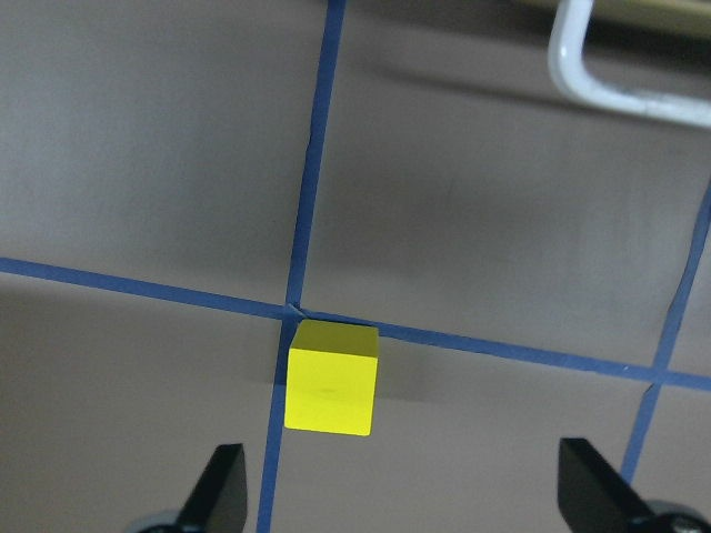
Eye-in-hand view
Measure the gap from the fingertips to the bright yellow block. [mm] Tell me briefly. The gap between the jaw tips and the bright yellow block is about 137 millimeters.
